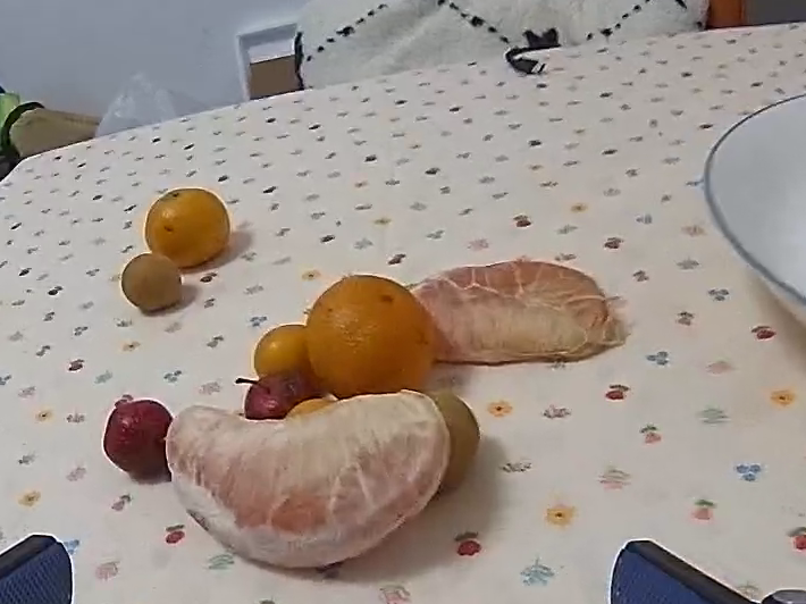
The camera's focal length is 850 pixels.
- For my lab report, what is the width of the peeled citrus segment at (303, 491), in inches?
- Close to 1.5 in.
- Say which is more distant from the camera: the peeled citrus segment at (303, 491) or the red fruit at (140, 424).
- It would be the red fruit.
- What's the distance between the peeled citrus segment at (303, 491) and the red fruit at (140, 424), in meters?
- Roughly 0.073 m in a straight line.
